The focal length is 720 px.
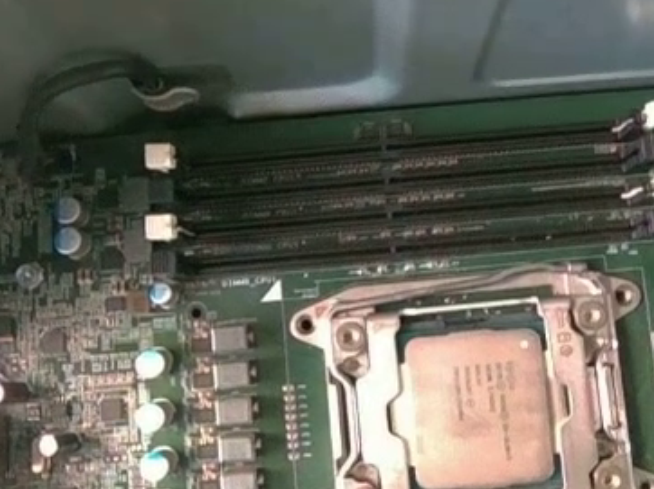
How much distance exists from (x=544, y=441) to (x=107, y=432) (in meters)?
0.125

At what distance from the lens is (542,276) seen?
205 mm

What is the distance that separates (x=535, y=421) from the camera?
0.194 meters

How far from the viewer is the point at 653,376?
0.201m

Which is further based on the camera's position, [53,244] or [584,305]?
[53,244]

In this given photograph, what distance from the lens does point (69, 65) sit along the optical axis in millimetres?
184

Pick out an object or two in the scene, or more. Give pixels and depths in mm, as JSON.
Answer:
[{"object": "cpu cover", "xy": [589, 358], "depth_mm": 199}]

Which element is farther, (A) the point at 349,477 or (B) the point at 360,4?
(A) the point at 349,477

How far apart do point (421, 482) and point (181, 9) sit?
0.135 metres

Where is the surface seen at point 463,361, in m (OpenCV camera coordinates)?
(0.038, 0.033, 0.197)

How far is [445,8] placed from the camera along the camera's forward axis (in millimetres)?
160

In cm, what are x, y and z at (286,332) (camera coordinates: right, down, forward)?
(-1.2, 2.6, 21.1)

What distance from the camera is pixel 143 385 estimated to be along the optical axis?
212 mm

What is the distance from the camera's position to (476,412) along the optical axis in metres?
0.195

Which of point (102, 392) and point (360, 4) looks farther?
point (102, 392)

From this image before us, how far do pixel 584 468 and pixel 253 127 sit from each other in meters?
0.138

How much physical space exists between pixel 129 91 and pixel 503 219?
0.112 metres

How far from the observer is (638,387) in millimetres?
201
